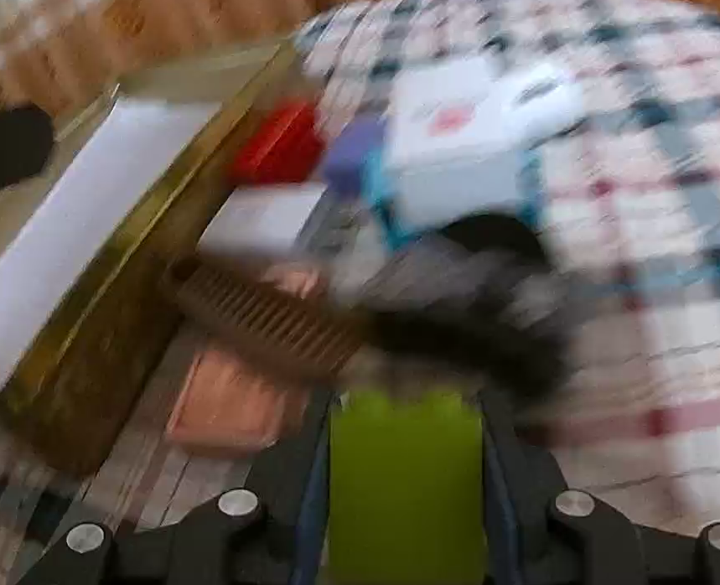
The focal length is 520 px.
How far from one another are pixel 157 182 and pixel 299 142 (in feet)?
0.28

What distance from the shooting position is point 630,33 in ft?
0.89

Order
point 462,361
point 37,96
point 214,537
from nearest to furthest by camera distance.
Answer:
point 214,537 < point 462,361 < point 37,96

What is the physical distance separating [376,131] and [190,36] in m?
0.68

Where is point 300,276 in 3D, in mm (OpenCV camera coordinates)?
(-22, -6, 193)

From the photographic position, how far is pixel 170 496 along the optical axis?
0.521ft

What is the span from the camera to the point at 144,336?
20.1 cm

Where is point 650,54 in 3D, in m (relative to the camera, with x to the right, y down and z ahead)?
(0.173, -0.143, 0.249)

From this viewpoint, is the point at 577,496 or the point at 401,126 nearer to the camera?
the point at 577,496

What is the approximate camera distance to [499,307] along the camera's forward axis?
137 mm

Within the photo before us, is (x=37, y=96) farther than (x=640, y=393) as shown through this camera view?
Yes

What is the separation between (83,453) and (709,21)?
1.392 ft

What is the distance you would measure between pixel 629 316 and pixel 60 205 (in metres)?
0.36

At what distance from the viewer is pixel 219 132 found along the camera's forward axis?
237 mm

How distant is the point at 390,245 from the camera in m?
0.20

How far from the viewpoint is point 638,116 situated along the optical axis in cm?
21.6

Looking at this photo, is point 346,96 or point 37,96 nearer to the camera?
point 346,96

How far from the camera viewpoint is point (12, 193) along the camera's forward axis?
1.017ft

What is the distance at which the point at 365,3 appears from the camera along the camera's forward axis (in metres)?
0.44

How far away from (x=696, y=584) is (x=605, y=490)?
0.196 ft

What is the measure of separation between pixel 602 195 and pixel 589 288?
5.1 cm

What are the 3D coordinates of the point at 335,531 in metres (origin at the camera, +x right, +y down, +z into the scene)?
(-0.006, 0.051, 0.101)

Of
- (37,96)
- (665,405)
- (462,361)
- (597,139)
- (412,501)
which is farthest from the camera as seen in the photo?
(37,96)
